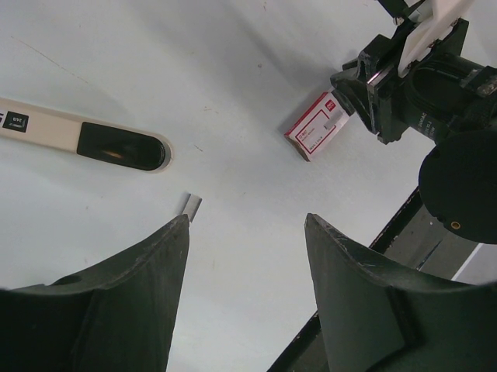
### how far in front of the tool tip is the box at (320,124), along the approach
6.8in.

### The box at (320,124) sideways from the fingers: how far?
3.0in to the right.

